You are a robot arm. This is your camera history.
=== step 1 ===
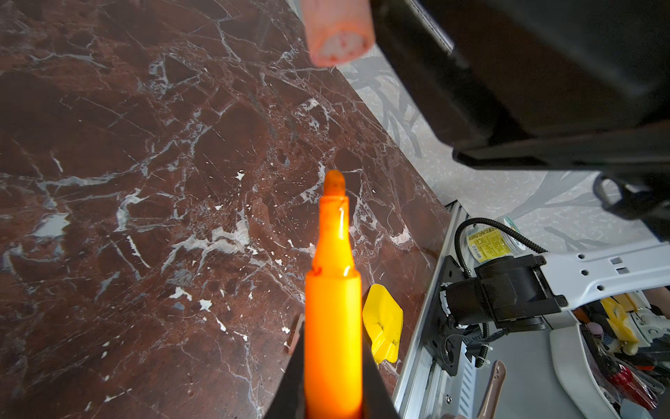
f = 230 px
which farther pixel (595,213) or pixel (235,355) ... Pixel (595,213)
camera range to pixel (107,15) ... 28 cm
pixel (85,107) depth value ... 23 cm
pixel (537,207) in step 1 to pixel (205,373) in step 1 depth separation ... 38 cm
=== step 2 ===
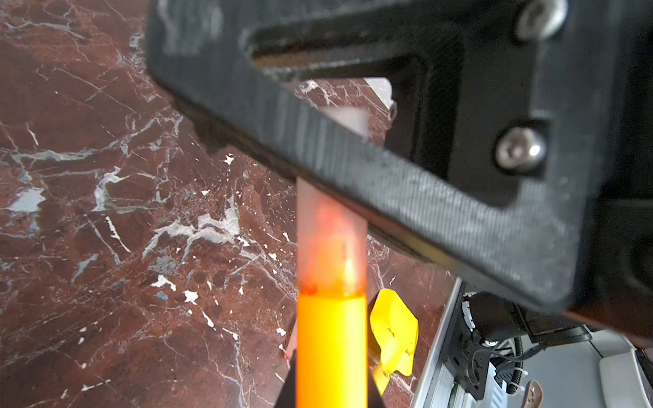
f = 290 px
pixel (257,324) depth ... 25 cm
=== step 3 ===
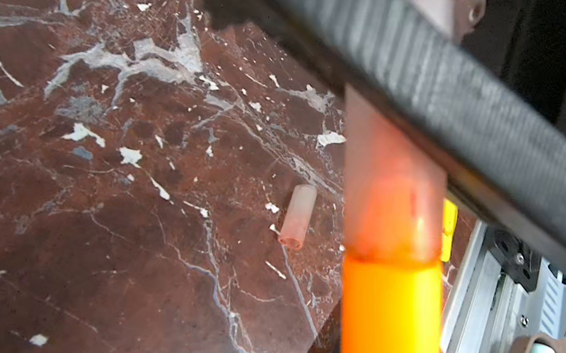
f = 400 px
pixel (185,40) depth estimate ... 28 cm
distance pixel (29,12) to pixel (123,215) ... 11 cm
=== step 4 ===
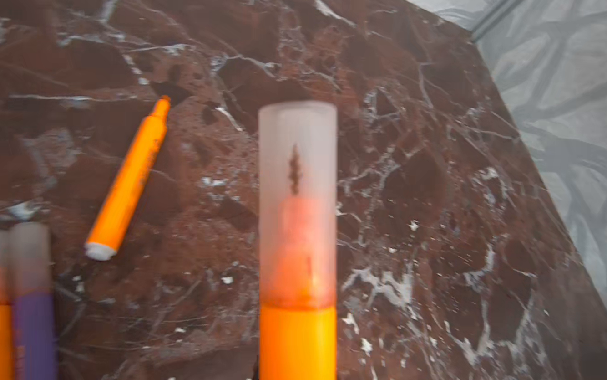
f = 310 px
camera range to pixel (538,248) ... 47 cm
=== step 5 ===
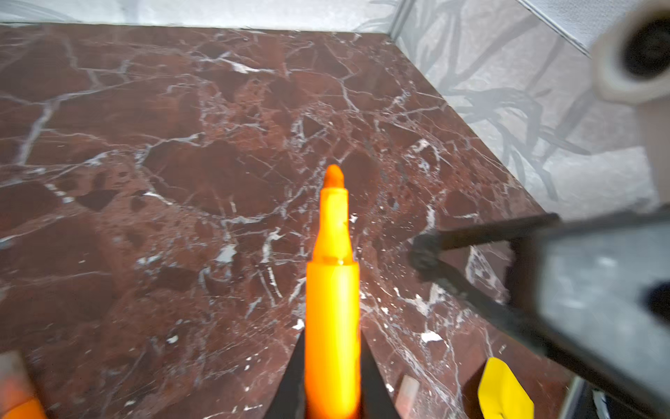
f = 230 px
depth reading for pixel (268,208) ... 28 cm
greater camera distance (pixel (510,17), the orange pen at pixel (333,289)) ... Pixel (510,17)
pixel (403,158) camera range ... 41 cm
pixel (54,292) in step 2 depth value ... 19 cm
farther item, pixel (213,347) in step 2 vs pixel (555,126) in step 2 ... Pixel (213,347) in step 2
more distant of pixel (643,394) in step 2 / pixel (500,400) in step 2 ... Pixel (643,394) in step 2
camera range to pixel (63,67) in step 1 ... 23 cm
